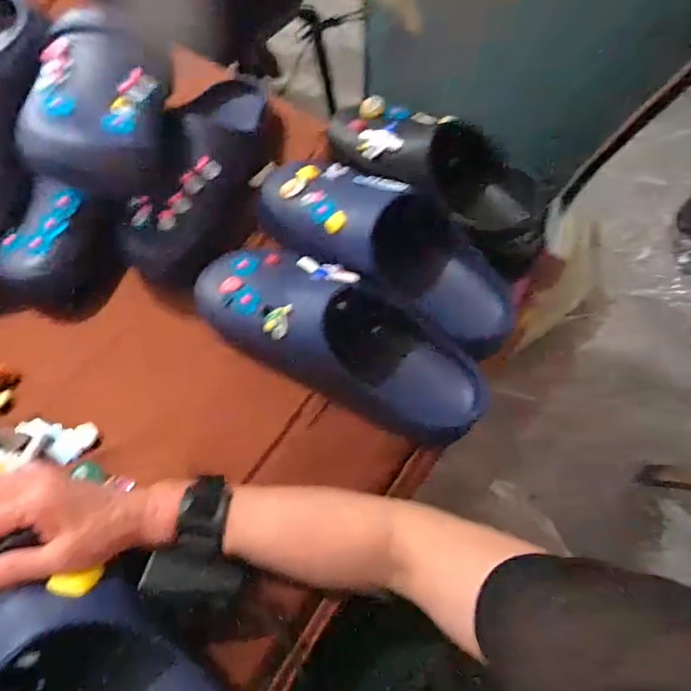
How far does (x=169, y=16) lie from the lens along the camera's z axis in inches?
38.39

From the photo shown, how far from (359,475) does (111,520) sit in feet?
0.668

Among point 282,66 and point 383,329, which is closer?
point 383,329

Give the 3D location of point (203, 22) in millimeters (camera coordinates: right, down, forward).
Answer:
(-291, -659, 1013)

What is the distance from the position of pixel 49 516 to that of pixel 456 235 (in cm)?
42.8

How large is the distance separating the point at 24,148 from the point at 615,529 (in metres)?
1.252

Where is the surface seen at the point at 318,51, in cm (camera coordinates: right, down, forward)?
(-6.0, -66.2, 112.0)

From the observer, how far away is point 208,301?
0.470 metres

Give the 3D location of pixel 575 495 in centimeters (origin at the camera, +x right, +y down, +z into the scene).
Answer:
(53.6, 35.0, 115.7)

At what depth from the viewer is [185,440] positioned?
1.636ft

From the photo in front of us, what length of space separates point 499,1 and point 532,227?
0.687 feet

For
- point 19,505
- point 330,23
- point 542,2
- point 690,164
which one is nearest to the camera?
point 19,505

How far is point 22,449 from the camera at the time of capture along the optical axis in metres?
0.445

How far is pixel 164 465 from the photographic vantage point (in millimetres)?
477

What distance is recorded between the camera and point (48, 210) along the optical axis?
488 mm

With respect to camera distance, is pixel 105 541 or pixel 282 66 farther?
pixel 282 66

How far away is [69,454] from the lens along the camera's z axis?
450 millimetres

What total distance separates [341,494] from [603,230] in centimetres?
102.8

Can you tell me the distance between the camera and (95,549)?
35.1 cm

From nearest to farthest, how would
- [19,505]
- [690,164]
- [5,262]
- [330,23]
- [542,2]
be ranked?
[19,505]
[542,2]
[5,262]
[330,23]
[690,164]

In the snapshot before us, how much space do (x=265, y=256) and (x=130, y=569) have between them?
0.286 m

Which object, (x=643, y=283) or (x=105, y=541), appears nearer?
(x=105, y=541)

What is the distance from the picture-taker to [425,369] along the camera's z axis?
18.54 inches
